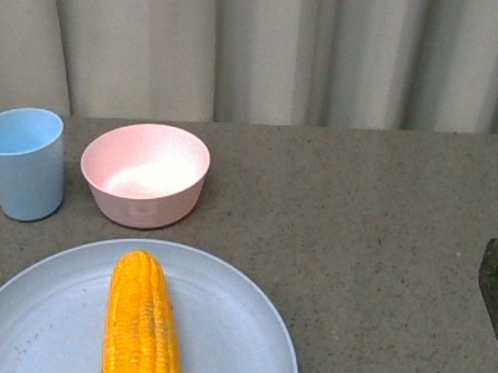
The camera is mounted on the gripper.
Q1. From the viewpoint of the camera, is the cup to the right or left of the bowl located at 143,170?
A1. left

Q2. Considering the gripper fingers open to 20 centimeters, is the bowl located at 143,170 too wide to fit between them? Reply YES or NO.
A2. NO

